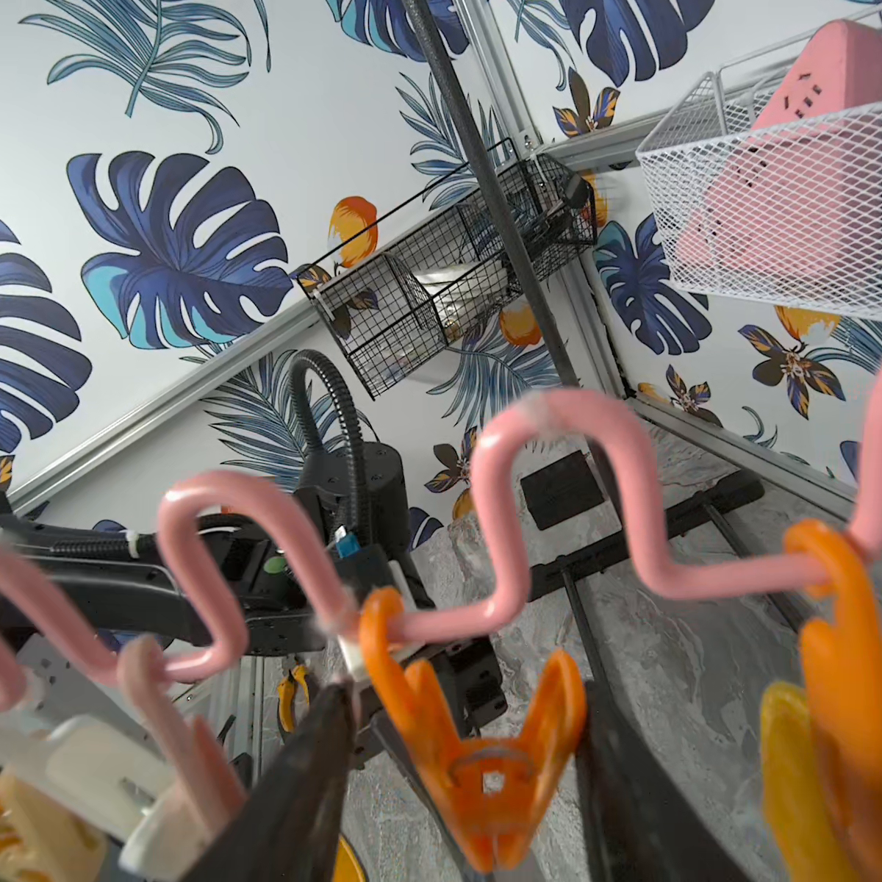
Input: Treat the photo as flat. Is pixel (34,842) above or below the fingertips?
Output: below
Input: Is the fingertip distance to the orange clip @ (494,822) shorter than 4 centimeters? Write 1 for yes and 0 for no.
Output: 1
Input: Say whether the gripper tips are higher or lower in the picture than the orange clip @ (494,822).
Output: higher
